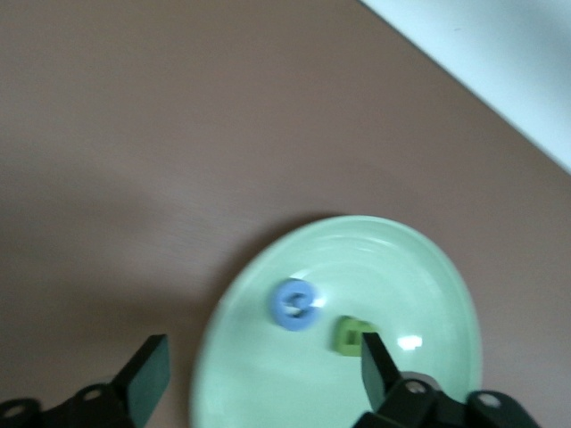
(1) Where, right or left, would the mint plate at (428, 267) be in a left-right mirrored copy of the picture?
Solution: left
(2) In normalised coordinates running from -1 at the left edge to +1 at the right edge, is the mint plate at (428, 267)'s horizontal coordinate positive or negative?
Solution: positive
